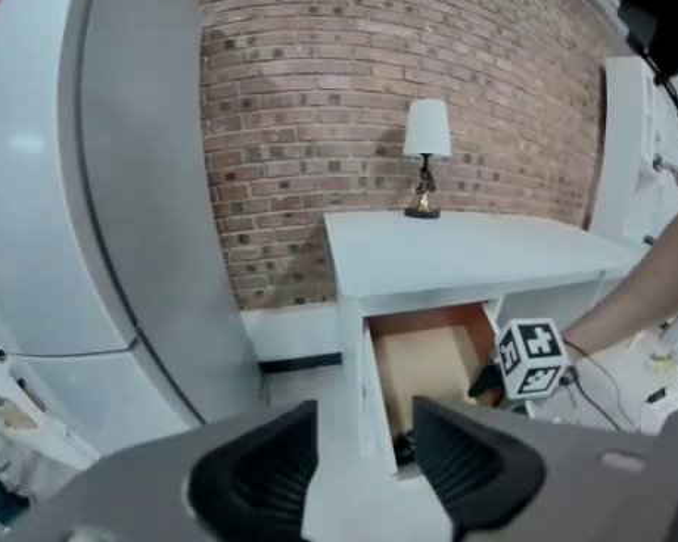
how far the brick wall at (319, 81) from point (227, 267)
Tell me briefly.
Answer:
It comes to 703 mm.
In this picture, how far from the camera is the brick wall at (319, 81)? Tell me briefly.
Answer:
Its depth is about 597 mm.
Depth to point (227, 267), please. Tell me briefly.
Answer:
About 792 mm.
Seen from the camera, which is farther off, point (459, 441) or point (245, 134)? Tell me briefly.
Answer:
Point (245, 134).
